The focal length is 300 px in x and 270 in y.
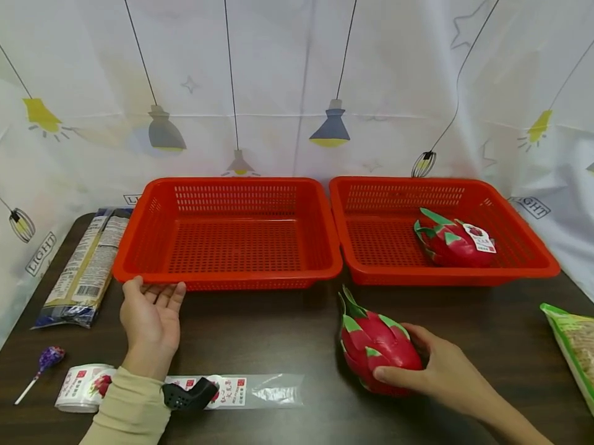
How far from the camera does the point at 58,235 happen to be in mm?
598

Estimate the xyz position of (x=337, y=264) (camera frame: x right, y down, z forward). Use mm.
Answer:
(62, 71, 471)

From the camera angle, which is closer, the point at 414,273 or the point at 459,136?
the point at 414,273

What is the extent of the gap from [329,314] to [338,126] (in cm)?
36.9

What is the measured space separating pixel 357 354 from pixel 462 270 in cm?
23.5

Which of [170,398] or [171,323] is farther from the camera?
[171,323]

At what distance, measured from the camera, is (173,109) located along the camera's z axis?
1.638ft

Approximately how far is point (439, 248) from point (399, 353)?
0.251m

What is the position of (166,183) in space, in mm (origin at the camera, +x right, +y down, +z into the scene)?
(-266, -90, 610)

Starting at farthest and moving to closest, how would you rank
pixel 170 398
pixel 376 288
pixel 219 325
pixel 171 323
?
pixel 376 288
pixel 219 325
pixel 171 323
pixel 170 398

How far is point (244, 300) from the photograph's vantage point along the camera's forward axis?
0.532 meters

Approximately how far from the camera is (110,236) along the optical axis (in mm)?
595

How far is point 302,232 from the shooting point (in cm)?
62.6

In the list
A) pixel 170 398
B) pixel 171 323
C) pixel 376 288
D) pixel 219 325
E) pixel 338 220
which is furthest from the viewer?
pixel 376 288

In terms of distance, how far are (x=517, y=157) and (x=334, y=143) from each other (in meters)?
0.359

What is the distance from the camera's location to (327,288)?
565 millimetres

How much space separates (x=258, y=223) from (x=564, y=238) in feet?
2.055

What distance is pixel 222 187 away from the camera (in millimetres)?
647

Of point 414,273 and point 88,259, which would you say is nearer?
point 414,273

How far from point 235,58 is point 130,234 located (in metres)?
0.350

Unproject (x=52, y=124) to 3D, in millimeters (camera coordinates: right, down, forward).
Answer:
(-419, -186, 503)

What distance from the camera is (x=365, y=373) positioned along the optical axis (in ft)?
1.303

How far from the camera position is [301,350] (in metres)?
0.473
